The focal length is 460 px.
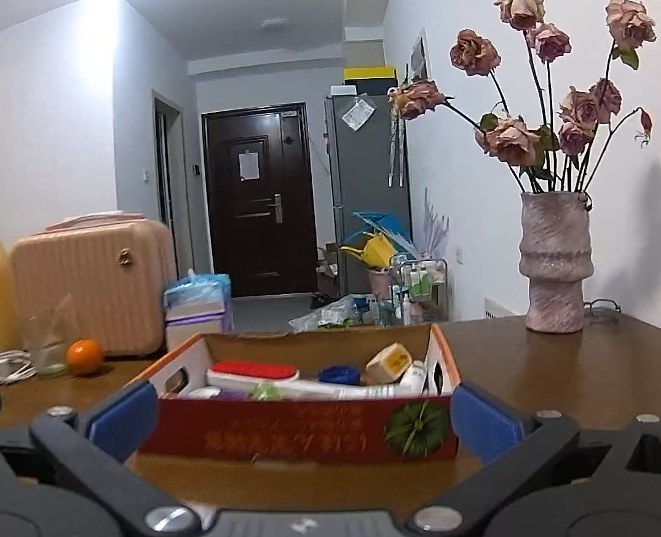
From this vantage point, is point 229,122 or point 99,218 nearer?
point 99,218

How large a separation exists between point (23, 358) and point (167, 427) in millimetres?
491

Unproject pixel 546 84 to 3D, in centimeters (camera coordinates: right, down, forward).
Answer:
(57.5, -48.5, 104.3)

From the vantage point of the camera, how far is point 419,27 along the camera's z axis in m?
2.305

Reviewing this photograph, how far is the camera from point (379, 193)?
10.837 feet

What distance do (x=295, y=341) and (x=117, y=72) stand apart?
9.890ft

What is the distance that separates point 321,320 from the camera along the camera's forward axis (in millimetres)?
2971

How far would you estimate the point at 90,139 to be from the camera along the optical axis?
2.738 m

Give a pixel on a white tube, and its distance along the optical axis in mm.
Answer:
(412,378), 533 mm

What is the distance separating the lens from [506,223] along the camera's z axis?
148.1 cm

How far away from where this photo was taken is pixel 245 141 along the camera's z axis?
4927 millimetres

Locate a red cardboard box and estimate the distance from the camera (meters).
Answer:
(299, 440), 0.397 meters

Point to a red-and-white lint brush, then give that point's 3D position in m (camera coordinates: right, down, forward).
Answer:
[253,373], at (-0.099, 0.135, 0.571)

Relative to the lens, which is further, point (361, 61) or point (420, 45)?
point (361, 61)

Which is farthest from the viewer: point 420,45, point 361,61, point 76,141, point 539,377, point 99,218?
point 361,61

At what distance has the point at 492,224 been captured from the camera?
1.631 metres

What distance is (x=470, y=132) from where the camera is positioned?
1760 mm

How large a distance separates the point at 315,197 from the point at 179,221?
1.526 metres

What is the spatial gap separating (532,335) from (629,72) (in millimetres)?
538

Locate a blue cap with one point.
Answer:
(339, 375)

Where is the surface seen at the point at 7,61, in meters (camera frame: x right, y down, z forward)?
(-2.496, -1.641, 2.640)
